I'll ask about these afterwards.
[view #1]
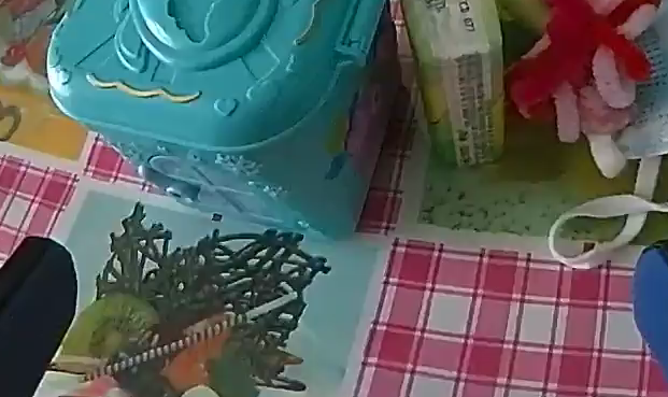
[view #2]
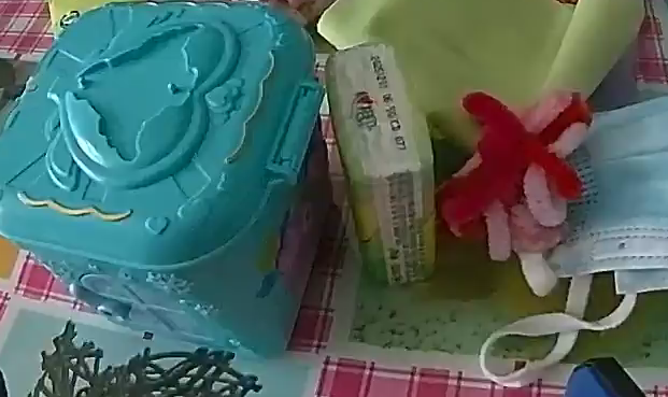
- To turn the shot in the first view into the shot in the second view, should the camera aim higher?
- Yes.
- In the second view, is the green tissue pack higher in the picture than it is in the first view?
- No.
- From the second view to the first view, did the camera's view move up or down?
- Down.
